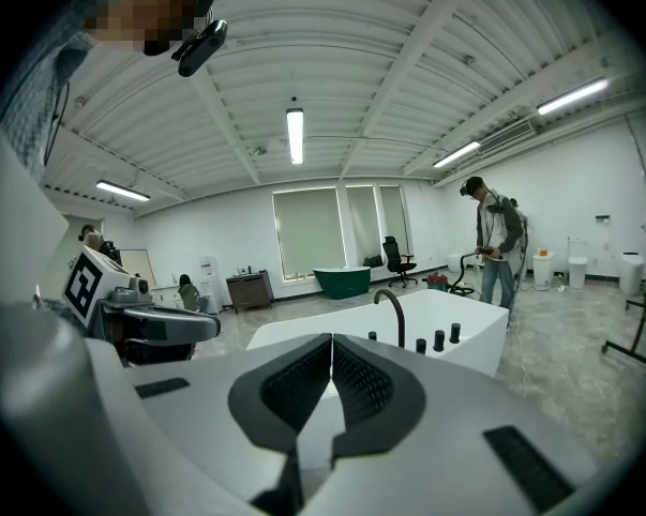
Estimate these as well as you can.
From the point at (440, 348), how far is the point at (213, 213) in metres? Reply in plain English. ~4.45 meters
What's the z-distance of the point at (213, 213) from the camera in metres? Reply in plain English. The camera is 3.39 meters from the point at (213, 213).
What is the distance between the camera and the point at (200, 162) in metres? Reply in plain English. Depth: 2.24 meters.
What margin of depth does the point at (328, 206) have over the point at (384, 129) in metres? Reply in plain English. Depth difference is 1.70 meters.
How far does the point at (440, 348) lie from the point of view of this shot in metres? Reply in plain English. Around 0.54 meters.
